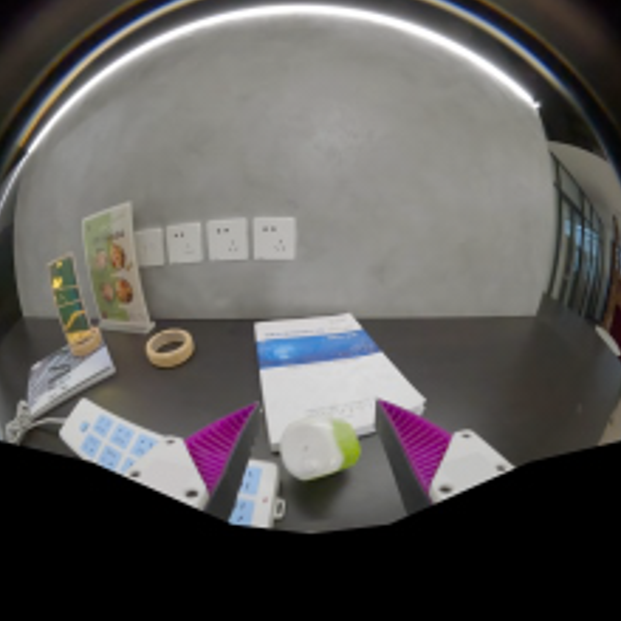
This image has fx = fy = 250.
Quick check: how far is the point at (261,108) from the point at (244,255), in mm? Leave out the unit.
334

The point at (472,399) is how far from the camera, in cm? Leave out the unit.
33.2

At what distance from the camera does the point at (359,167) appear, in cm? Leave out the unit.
44.9

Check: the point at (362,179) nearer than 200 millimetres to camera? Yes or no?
no

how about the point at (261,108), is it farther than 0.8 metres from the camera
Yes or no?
no

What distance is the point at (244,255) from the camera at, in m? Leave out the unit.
0.510

